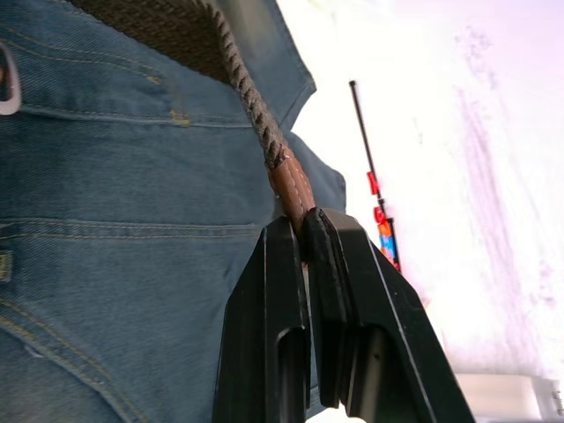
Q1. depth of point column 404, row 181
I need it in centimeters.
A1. 63.2 centimeters

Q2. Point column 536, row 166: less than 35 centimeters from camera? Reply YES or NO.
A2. NO

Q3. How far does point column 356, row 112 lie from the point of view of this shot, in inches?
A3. 24.4 inches

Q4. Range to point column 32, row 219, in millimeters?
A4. 162 millimeters

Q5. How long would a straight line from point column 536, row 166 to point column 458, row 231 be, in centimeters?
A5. 14.8 centimeters

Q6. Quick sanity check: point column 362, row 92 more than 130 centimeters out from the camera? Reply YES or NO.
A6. NO

